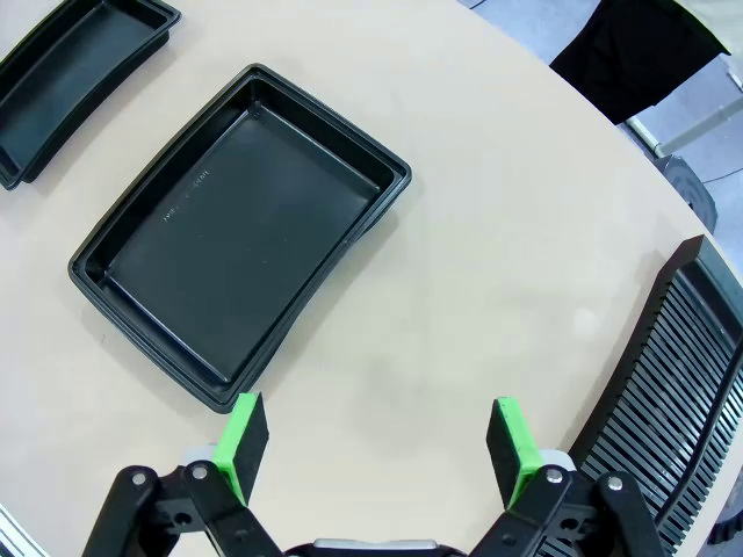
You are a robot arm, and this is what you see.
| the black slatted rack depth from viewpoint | 26.8 centimetres. |
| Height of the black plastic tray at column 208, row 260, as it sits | 3.1 centimetres. |
